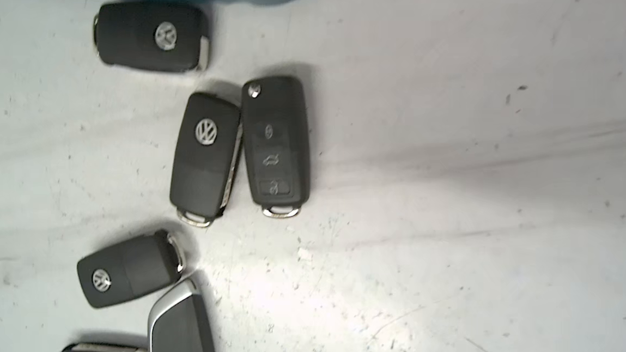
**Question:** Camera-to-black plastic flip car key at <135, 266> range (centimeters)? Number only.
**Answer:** 21.5

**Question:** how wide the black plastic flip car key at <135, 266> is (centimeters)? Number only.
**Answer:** 3.2

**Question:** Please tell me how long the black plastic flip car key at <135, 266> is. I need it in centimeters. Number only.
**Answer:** 6.6

